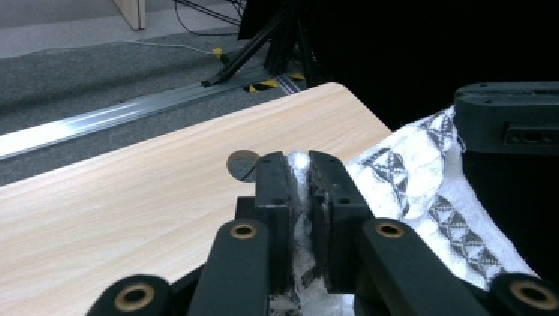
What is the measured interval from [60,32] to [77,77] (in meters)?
0.285

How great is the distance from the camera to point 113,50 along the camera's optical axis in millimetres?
1331

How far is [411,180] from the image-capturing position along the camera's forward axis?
0.117 m

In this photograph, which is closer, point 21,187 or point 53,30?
point 21,187

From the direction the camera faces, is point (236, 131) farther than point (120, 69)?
No

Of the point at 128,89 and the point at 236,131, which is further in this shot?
the point at 128,89

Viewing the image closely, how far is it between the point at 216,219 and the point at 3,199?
0.202 m

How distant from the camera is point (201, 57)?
4.799ft

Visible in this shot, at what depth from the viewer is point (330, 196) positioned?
0.262 ft

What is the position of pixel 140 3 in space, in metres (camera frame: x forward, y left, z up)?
(1.362, 0.596, 0.660)

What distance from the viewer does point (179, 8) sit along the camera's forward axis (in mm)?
1652

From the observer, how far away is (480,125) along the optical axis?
13.7 centimetres

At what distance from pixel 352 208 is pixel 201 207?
0.967 feet

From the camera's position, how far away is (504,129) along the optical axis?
0.135m

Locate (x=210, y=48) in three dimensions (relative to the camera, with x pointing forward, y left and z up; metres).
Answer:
(1.515, 0.324, 0.514)

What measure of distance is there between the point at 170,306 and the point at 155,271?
0.891ft

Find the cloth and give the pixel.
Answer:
(432, 193)

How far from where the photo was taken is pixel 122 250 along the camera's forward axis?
0.987ft
